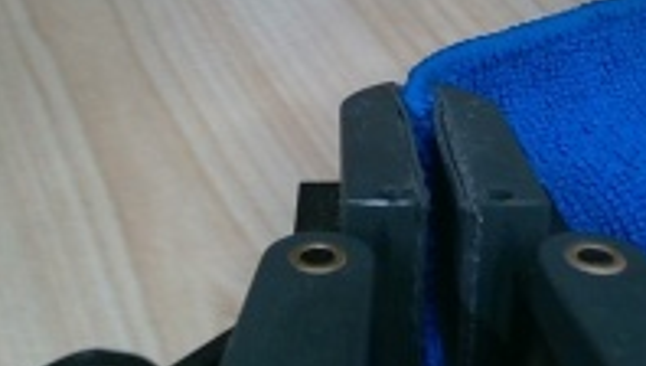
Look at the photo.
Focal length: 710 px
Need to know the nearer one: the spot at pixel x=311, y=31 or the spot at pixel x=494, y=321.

The spot at pixel x=494, y=321.

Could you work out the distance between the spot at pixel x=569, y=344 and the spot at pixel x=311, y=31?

Roughly 115 mm.

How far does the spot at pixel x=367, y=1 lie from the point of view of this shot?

Roughly 166 mm.

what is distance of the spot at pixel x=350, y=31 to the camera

Roughly 162 mm.

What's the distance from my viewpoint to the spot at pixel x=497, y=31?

Roughly 158 mm.

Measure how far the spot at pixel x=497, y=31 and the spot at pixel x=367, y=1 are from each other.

Roughly 32 mm.

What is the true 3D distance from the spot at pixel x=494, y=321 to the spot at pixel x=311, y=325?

Roughly 25 mm.

